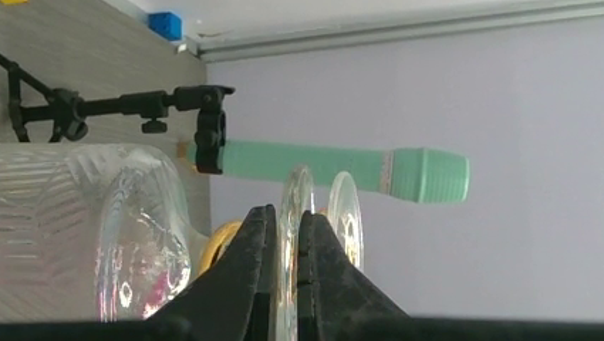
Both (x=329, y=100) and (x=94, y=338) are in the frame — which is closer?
(x=94, y=338)

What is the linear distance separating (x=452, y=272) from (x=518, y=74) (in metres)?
0.32

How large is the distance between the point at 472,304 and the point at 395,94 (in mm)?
347

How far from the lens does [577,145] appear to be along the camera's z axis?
918mm

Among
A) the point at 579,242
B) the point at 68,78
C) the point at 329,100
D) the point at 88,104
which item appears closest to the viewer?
the point at 88,104

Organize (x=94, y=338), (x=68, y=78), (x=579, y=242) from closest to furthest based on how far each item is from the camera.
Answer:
(x=94, y=338) < (x=68, y=78) < (x=579, y=242)

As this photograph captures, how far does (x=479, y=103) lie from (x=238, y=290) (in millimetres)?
920

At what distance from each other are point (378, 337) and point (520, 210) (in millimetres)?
960

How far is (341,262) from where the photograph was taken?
0.10m

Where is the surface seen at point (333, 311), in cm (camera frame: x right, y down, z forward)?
(0.4, 1.9, 8.2)

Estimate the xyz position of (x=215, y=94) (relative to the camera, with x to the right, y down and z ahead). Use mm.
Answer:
(-72, -63, 504)

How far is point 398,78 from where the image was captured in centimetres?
98.9

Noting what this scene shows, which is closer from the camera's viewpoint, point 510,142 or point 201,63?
point 510,142

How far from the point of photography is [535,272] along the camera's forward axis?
926 millimetres

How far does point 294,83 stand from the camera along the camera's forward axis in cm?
103.1

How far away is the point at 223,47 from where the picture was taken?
40.90 inches

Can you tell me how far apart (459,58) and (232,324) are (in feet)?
3.10

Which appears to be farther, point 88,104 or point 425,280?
point 425,280

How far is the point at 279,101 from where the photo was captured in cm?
103.6

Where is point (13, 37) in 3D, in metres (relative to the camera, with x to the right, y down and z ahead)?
(-0.272, -0.125, 0.568)

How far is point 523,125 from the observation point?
0.94 metres

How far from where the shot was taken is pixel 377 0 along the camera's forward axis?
2.867 feet

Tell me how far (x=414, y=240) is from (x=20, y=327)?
963 millimetres
